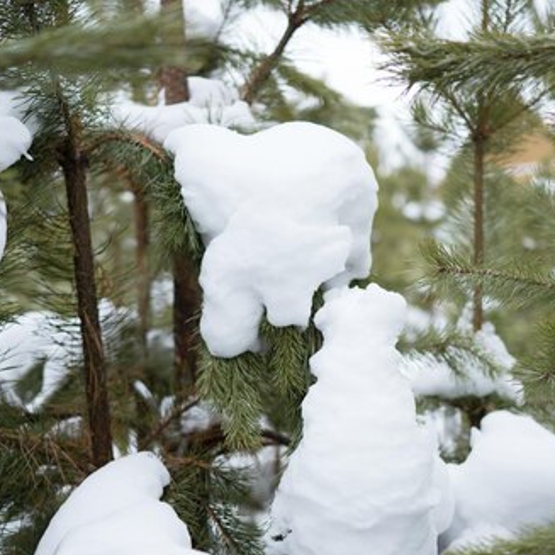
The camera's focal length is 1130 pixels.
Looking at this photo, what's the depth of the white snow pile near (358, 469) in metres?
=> 1.51
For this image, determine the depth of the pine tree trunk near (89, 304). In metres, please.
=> 1.76
